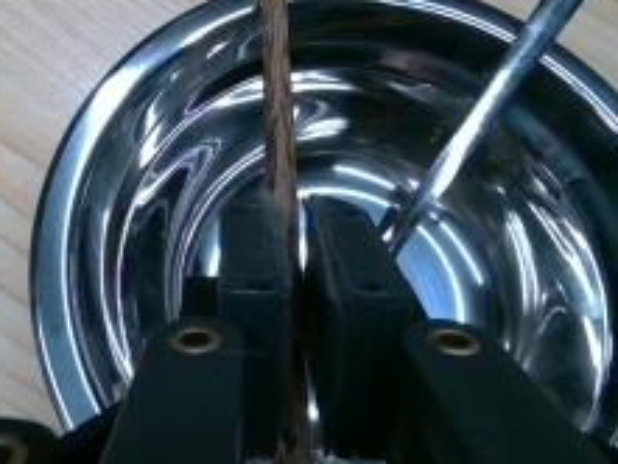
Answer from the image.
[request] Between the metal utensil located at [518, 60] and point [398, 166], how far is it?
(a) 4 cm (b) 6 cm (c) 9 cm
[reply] a
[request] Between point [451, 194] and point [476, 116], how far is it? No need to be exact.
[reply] 2 cm
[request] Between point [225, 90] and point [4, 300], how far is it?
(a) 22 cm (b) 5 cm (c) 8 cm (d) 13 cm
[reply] c
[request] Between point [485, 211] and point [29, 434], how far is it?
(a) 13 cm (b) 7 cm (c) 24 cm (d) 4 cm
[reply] a
